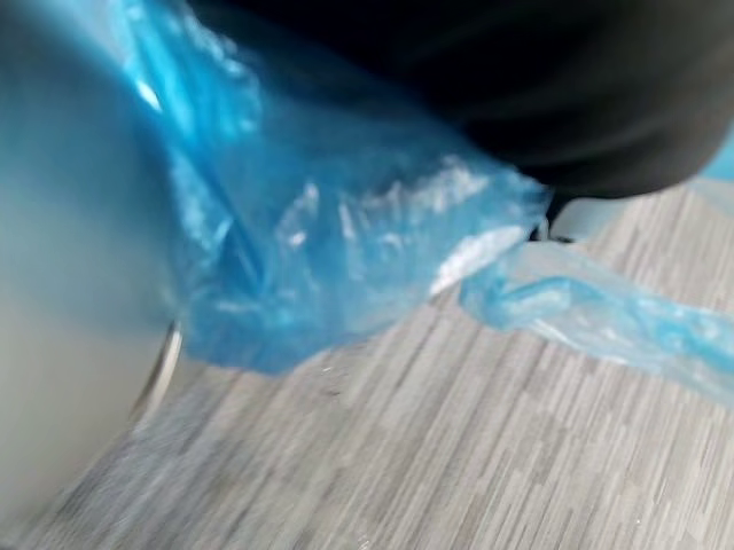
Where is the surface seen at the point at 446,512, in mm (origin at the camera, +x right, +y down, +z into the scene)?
(164, 539, 825)

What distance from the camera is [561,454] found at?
1041 mm

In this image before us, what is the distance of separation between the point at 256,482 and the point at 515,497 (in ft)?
2.322

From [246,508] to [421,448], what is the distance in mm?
377

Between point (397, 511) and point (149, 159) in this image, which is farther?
point (397, 511)

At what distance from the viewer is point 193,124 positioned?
90 millimetres

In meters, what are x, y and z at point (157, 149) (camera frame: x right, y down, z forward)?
(-0.068, -0.042, 0.109)

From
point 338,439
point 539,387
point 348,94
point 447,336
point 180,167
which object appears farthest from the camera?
point 539,387

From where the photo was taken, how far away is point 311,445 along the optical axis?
659 mm

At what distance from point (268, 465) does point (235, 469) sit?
0.056 metres

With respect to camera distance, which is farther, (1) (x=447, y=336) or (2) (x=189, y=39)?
(1) (x=447, y=336)

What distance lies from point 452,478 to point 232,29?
94.5cm

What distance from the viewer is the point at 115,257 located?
18.9 cm

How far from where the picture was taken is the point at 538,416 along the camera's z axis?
38.80 inches

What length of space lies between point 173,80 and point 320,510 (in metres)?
0.760

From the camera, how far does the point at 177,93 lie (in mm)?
87

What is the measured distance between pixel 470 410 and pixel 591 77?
2.973 ft

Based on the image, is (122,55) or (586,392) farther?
(586,392)

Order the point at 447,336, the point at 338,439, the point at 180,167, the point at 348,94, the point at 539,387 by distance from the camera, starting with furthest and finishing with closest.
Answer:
1. the point at 539,387
2. the point at 447,336
3. the point at 338,439
4. the point at 180,167
5. the point at 348,94

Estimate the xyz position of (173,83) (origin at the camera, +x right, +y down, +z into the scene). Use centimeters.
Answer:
(-5.0, -4.9, 8.6)

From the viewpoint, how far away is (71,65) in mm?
159

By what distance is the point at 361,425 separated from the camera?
0.713 metres

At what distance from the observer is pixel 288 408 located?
0.637m
